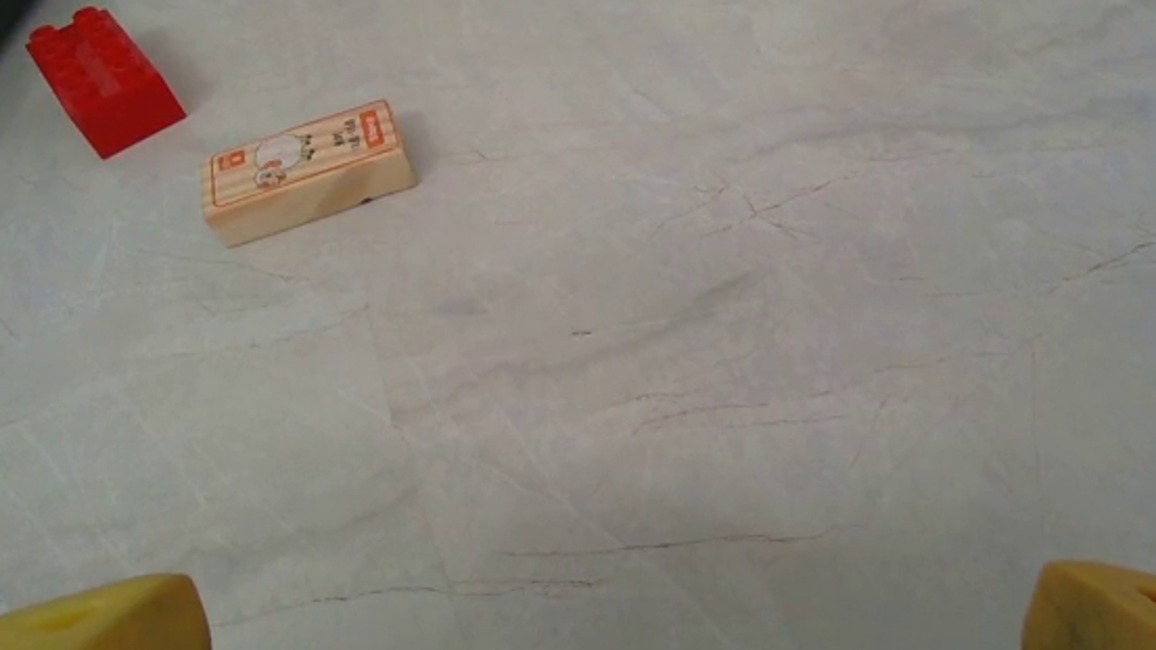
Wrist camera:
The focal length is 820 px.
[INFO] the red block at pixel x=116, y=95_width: 3 cm.
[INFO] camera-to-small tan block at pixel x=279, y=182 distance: 24 cm.
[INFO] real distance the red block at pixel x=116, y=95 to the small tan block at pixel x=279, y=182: 9 cm.
